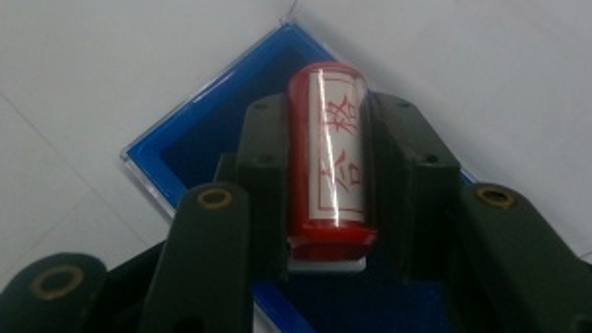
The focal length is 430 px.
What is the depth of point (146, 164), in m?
0.15
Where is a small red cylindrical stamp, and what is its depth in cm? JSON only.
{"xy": [333, 235], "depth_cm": 8.4}
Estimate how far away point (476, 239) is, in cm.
6.2
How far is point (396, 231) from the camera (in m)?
0.08
